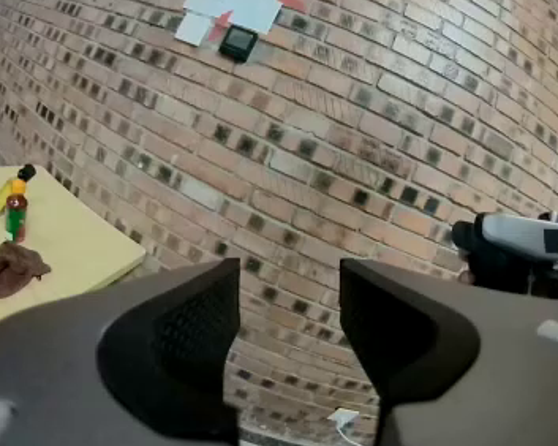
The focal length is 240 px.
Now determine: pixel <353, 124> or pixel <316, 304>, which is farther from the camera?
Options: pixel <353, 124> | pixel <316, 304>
pixel <316, 304>

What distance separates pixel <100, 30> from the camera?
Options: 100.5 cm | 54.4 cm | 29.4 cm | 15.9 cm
54.4 cm

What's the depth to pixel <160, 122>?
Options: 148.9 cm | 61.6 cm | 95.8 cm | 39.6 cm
61.6 cm

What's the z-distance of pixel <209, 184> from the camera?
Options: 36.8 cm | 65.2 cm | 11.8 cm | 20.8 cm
65.2 cm

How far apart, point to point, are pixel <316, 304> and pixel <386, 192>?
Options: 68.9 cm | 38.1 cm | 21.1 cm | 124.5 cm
38.1 cm

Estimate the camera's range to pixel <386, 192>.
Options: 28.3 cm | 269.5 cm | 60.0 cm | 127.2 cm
60.0 cm

